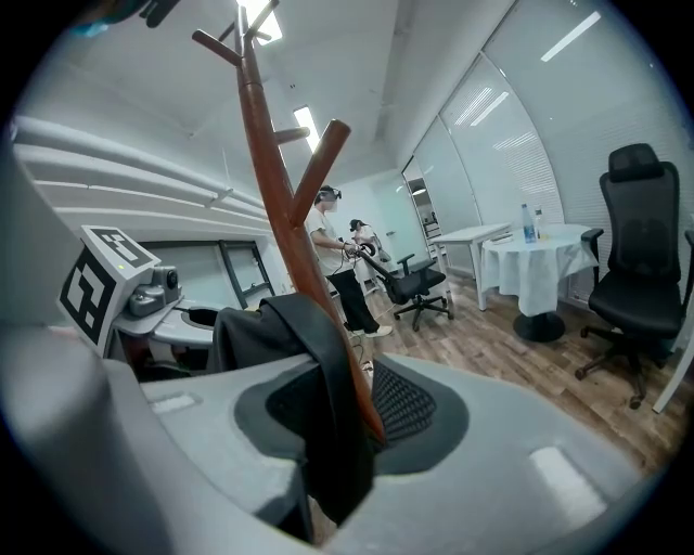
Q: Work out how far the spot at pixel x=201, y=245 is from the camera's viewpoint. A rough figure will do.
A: 1.7 m
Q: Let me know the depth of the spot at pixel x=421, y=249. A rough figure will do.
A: 4.0 m
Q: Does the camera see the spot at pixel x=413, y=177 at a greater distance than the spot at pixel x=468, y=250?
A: yes
